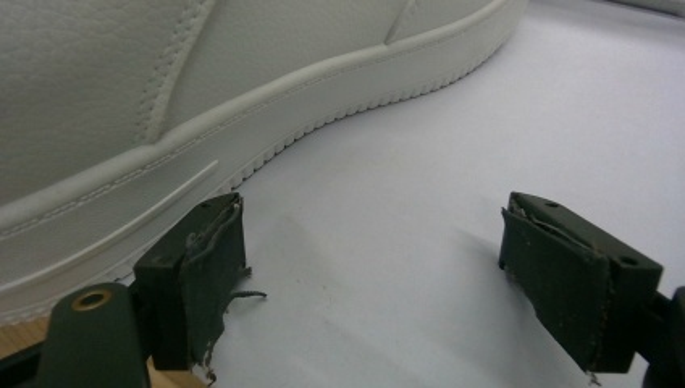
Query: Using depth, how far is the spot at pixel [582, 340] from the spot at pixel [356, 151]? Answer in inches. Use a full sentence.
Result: The distance from the spot at pixel [582, 340] to the spot at pixel [356, 151] is 4in.
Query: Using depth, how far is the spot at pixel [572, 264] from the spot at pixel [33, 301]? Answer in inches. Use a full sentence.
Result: The distance from the spot at pixel [572, 264] to the spot at pixel [33, 301] is 5in.
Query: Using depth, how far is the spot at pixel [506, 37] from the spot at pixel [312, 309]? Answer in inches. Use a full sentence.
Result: The distance from the spot at pixel [506, 37] to the spot at pixel [312, 309] is 6in.
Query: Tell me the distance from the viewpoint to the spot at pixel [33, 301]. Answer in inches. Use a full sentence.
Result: The camera's distance to the spot at pixel [33, 301] comes out to 3in.
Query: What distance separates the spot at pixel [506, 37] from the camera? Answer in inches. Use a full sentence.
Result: The depth at the spot at pixel [506, 37] is 7in.
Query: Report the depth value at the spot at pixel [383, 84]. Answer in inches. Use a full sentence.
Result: The z-distance from the camera to the spot at pixel [383, 84] is 5in.
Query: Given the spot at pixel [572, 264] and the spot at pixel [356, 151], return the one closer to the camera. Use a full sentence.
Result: Between the spot at pixel [356, 151] and the spot at pixel [572, 264], the nearer to the camera turns out to be the spot at pixel [572, 264].
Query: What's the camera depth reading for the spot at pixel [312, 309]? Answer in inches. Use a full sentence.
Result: The spot at pixel [312, 309] sits 4in from the camera.
